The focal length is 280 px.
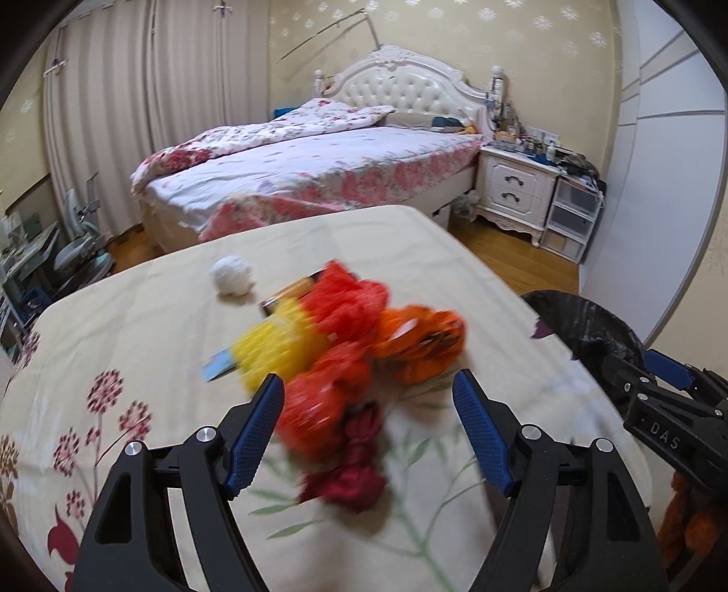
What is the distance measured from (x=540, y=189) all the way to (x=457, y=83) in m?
1.06

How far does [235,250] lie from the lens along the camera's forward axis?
0.35 metres

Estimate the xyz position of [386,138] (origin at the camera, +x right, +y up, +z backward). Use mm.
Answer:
(91, 834, -1214)

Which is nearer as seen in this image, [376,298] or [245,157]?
[376,298]

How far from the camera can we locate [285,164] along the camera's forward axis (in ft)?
2.46

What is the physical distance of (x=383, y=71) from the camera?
1.79 meters

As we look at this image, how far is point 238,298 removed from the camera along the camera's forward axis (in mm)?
273

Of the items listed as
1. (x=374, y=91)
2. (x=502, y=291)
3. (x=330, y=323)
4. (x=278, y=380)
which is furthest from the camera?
(x=374, y=91)

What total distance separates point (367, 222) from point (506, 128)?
194.2 centimetres

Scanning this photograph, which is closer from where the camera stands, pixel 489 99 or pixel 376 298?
pixel 376 298

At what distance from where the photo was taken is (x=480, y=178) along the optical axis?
1.60m

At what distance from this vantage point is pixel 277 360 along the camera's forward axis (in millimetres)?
165

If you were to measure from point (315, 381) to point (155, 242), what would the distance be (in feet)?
7.39

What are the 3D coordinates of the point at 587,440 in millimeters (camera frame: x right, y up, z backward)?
(167, -103, -145)

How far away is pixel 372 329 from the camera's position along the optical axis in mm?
175

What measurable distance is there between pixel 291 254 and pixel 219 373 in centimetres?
17.9

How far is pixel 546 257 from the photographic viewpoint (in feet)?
5.02

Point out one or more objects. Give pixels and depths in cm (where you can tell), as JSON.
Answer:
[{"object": "bed", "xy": [318, 173], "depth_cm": 69.2}, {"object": "cream floral tablecloth", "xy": [136, 328], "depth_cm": 23.6}, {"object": "white ball", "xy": [232, 275], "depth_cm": 25.6}, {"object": "desk chair", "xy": [77, 246]}]
